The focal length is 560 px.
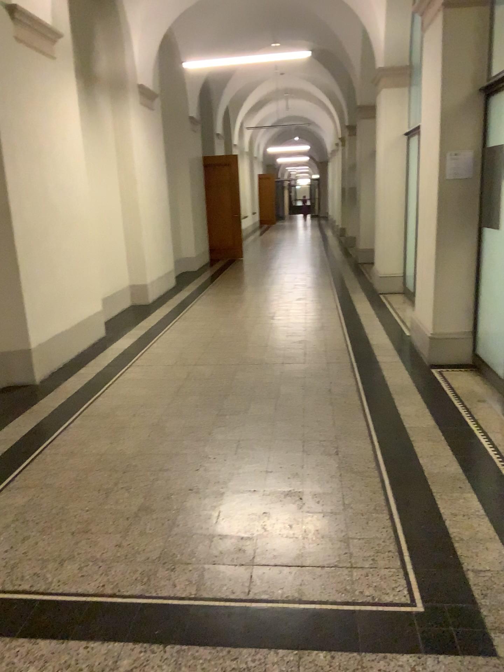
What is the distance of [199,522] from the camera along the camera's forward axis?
262cm

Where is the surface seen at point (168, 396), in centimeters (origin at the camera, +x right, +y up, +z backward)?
(-66, -48, -431)

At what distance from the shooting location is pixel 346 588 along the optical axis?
2146mm

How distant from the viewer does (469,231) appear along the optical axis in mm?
4594

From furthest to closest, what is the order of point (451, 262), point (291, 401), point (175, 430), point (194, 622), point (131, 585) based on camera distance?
point (451, 262) > point (291, 401) > point (175, 430) > point (131, 585) > point (194, 622)

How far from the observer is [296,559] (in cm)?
233

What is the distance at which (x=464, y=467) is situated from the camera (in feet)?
9.88

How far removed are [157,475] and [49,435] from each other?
1011mm

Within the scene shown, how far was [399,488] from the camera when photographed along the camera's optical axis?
111 inches

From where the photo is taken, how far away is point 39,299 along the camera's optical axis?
487 centimetres

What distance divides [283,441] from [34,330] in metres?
2.54

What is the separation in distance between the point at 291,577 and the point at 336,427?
4.87 ft

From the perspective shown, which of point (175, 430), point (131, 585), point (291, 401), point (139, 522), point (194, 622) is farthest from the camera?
point (291, 401)

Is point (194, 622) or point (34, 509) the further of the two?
point (34, 509)

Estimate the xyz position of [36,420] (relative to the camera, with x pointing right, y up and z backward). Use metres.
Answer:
(-1.54, -0.61, -3.98)

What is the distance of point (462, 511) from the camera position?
103 inches

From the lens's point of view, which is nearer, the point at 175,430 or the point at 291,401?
the point at 175,430

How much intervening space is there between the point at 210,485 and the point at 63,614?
103 centimetres

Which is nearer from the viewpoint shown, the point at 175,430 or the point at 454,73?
the point at 175,430

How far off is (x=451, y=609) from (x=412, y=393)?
2.24 m

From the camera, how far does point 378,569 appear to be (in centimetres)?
224

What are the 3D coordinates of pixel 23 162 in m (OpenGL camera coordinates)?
(-1.87, 1.40, -4.57)

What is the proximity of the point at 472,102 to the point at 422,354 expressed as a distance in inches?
81.3
